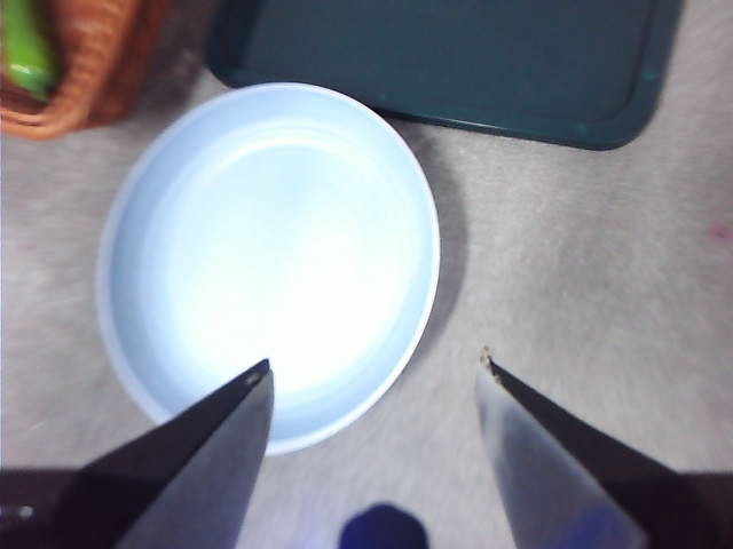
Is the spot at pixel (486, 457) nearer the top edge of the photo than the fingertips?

no

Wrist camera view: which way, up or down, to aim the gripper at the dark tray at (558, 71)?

up

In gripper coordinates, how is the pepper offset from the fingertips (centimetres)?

22.3 centimeters to the left, then 7.7 centimeters up, then 25.7 centimeters forward

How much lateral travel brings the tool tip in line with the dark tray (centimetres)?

9.5 centimeters to the right

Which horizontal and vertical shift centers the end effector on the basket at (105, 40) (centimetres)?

14.8 centimeters to the left, then 8.8 centimeters up

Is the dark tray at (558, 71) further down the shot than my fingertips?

no

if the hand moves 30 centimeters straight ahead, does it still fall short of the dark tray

no

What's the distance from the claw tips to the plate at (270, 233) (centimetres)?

19.8 centimeters

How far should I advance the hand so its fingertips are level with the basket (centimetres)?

20.6 centimeters

